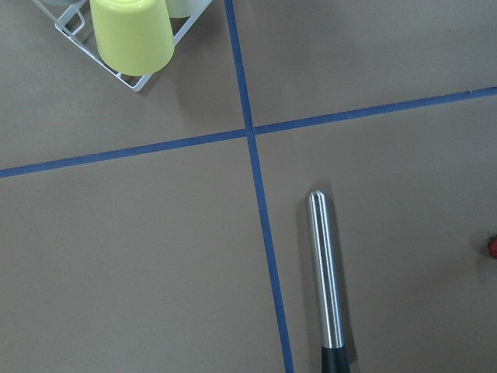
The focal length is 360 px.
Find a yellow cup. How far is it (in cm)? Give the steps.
Position in the image: (133, 31)
Endpoints: (95, 38), (172, 38)
Size in the image = 172 - 95 = 77 px
Actual size ~ 6.9 cm
Depth = focal length * actual size / size in the image = 360 * 6.9 / 77 = 32.3 cm
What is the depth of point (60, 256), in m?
0.43
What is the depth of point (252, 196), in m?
0.43
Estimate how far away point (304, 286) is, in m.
0.42
